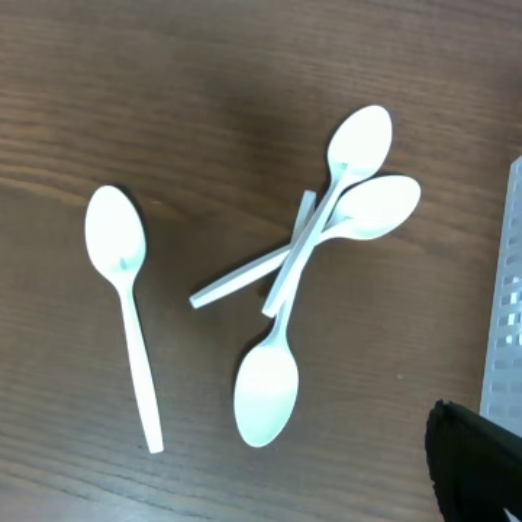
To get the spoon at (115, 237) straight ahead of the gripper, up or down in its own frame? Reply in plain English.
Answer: Move the gripper down.
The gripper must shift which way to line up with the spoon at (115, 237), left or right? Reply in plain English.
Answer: Hmm, left.
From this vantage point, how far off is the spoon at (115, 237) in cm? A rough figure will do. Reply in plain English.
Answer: 30 cm from the camera.
